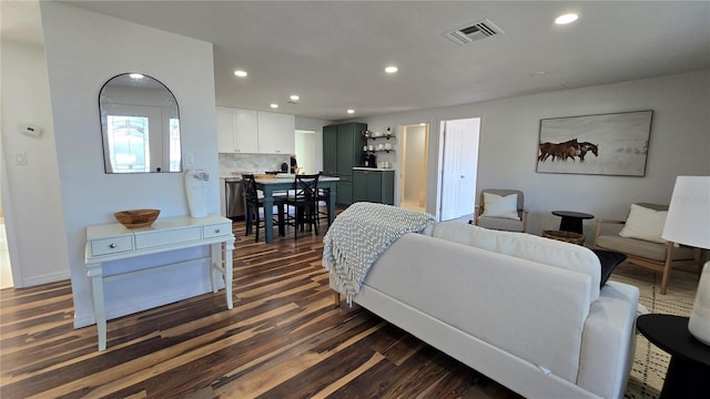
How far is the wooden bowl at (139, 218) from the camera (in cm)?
207.2
